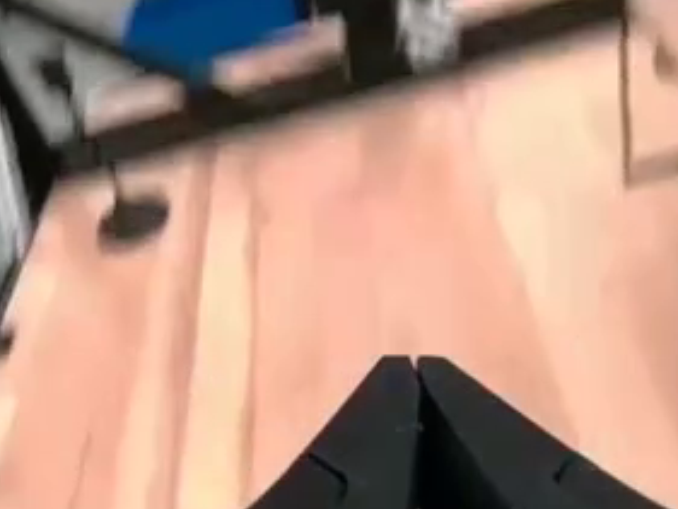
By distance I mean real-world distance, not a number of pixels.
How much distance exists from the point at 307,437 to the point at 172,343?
15.1 cm

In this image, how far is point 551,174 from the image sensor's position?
1.971 ft

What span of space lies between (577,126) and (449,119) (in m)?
0.12

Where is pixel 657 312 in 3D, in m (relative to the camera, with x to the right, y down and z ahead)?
(0.193, 0.035, 0.473)

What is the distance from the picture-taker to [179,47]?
224.9cm

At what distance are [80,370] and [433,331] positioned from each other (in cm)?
26.7

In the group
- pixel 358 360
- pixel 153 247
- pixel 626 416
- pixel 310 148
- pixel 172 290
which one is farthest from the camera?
pixel 310 148

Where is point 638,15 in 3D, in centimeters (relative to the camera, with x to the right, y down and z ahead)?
(18.0, -14.4, 46.8)

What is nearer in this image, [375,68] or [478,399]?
[478,399]

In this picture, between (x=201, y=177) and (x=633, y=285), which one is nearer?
(x=633, y=285)

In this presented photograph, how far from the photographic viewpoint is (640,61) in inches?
26.89

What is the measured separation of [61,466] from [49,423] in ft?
0.14

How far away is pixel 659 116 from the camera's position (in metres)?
0.62

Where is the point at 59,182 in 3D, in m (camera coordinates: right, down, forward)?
(-0.293, -0.076, 0.816)

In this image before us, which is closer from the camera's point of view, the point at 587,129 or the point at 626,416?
the point at 626,416

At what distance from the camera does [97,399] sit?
554 mm

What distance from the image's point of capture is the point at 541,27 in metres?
0.74

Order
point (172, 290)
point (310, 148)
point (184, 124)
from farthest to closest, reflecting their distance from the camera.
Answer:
1. point (184, 124)
2. point (310, 148)
3. point (172, 290)

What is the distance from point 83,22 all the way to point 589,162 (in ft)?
1.54

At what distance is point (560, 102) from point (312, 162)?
223mm

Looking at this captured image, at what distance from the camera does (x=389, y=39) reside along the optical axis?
0.75 meters

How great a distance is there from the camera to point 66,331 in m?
0.62

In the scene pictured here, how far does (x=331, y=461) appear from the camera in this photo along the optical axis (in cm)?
7.3
